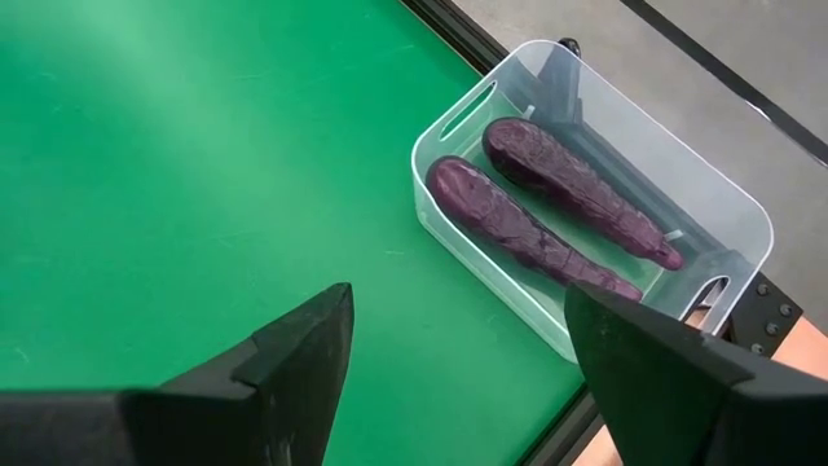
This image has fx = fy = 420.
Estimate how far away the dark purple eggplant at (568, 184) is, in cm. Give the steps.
True size ≈ 16.8 cm
Endpoints: (487, 126), (681, 267)
Apparent size = √((681 - 487)² + (267 - 126)²) = 240 px
Distance = focal length × true size / apparent size = 420 × 16.8 / 240 = 29.4 cm
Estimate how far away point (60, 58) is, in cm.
33.0
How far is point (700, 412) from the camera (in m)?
0.061
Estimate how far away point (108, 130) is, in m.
0.318
